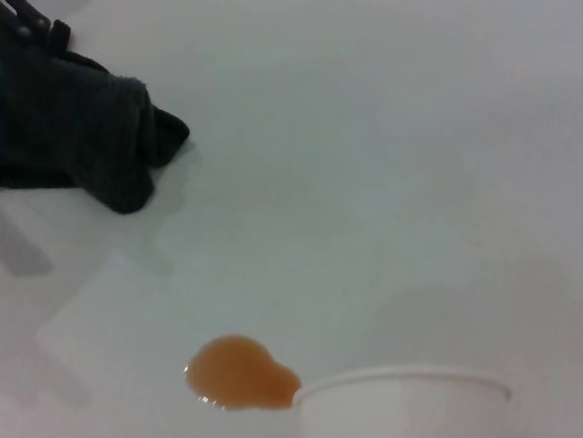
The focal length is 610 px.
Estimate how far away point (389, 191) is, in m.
0.31
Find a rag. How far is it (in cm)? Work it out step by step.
Pixel: (56, 132)
Endpoints: (14, 188), (104, 68)
Span in pixels = √((104 − 14)² + (188 − 68)²) = 150 px
True span ≈ 7.2 cm
Depth = focal length × true span / span in pixels = 610 × 7.2 / 150 = 29.3 cm
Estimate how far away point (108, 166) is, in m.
0.28
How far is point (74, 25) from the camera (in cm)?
37.0
